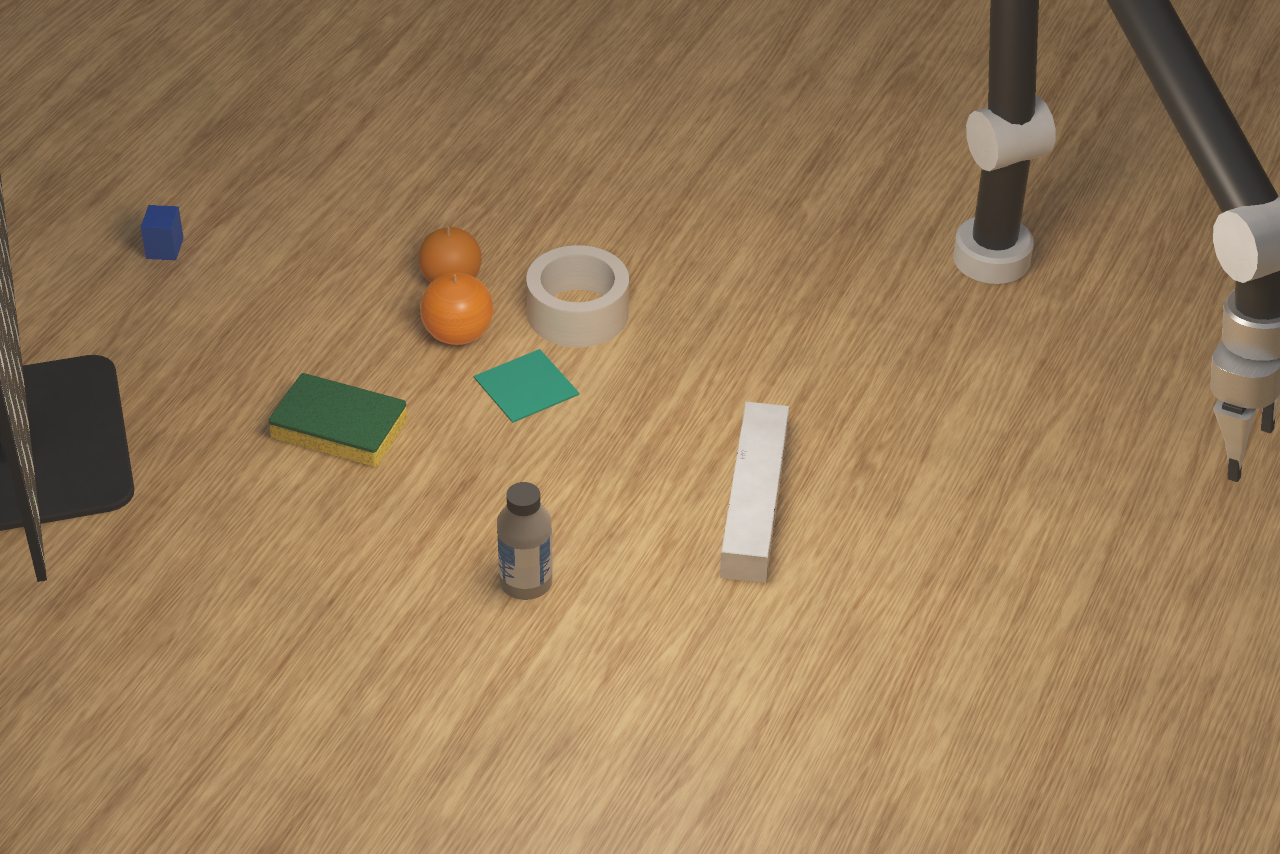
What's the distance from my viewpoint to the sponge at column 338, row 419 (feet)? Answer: 7.5 feet
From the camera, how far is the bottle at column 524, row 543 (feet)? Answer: 6.8 feet
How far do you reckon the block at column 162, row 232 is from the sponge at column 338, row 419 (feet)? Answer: 1.1 feet
